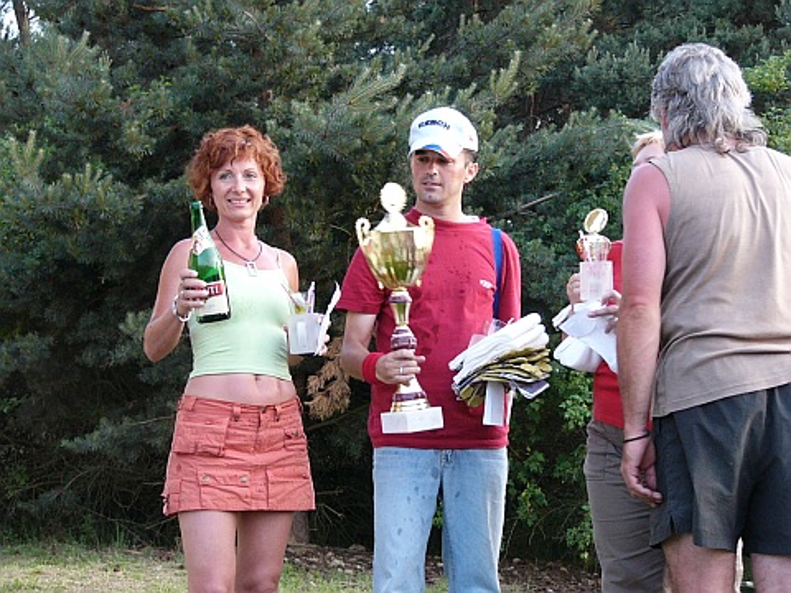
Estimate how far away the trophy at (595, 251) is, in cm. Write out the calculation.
Endpoints: (593, 209), (597, 303)
True size ≈ 23.5 cm
Size in the image = √((597 − 593)² + (303 − 209)²) = 94 px
Focal length ≈ 1800 px
Depth = focal length × true size ÷ size in the image = 1800 × 23.5 ÷ 94 = 450.0 cm
